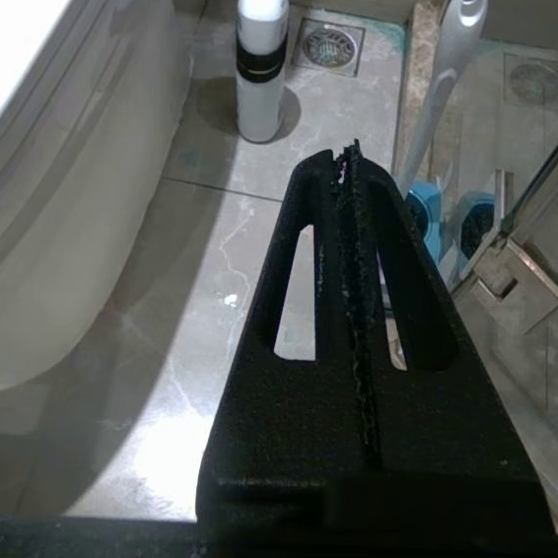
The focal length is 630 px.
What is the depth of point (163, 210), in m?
0.817
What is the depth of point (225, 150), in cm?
86.1
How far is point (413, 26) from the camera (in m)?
0.923
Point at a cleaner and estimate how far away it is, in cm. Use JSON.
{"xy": [261, 49], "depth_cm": 72.5}
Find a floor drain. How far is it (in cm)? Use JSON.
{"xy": [328, 45], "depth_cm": 94.9}
